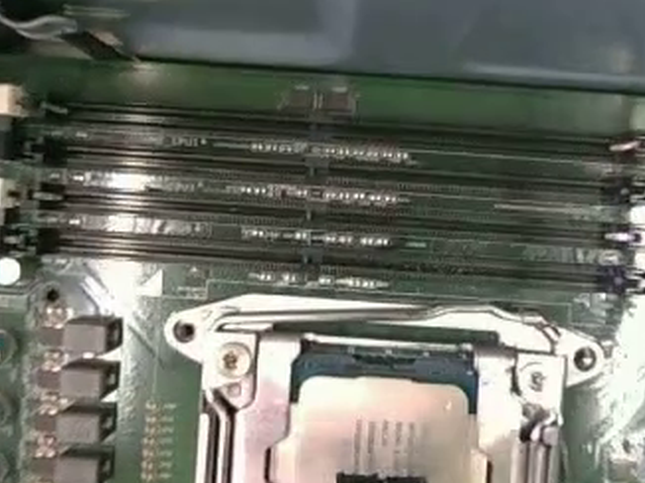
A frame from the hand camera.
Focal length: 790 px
By my estimate, the cpu at (372, 424) is seven inches from the camera.
Pixel (10, 476) is at a depth of seven inches.
Pixel (479, 193) lies at roughly seven inches from the camera.
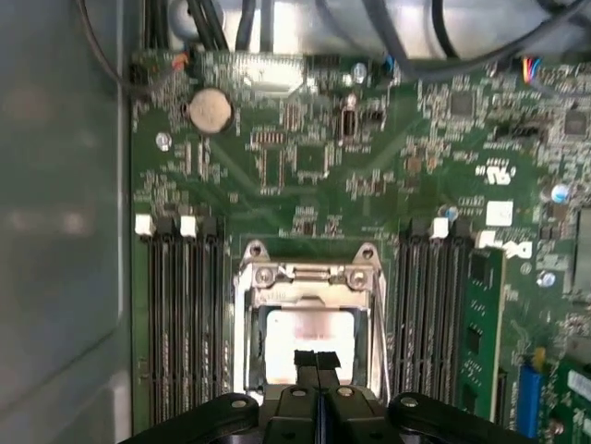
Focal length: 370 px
By my estimate, pixel (544, 17) is eight inches from the camera.
The motherboard at (278, 194) is at a depth of seven inches.
The cpu at (305, 331) lies at roughly seven inches from the camera.
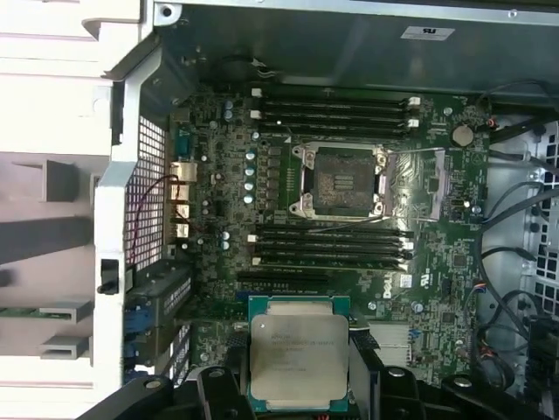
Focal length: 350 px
By my estimate, pixel (525, 203) is eleven inches from the camera.
The socket at (343, 182) is at a depth of thirteen inches.
Pixel (494, 219) lies at roughly twelve inches from the camera.
